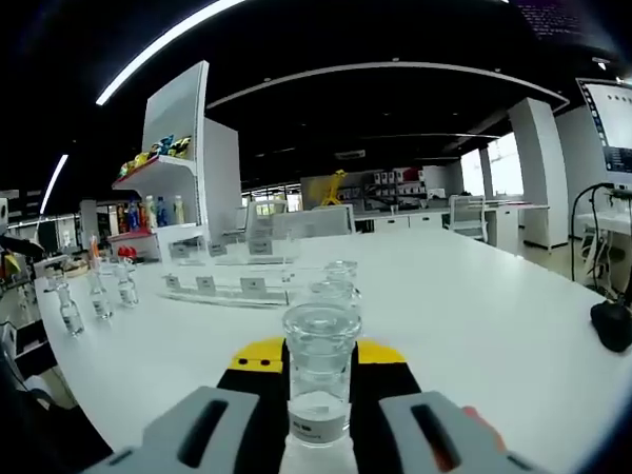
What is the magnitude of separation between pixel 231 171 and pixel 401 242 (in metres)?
3.41

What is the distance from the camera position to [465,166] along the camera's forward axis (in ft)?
15.00

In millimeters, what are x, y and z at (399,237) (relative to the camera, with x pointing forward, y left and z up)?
(930, -367, -3)

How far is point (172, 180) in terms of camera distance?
3.828ft

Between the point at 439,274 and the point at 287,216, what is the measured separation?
1.03 meters

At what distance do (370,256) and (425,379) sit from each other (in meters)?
0.52

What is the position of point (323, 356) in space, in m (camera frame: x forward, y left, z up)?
(0.088, -0.003, -0.053)

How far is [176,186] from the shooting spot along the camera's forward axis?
1.18 metres

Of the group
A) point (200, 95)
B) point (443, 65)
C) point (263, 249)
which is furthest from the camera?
point (443, 65)

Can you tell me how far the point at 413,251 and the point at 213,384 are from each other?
64.3cm

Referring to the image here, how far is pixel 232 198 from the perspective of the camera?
3.47m

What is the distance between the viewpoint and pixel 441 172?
4847 mm

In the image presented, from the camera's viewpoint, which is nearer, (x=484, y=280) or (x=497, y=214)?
(x=484, y=280)

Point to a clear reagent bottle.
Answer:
[319, 371]

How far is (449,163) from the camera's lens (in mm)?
4765

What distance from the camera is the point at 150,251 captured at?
2.990ft

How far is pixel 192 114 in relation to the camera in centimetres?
112.2

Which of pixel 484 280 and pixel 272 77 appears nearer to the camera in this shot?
pixel 484 280
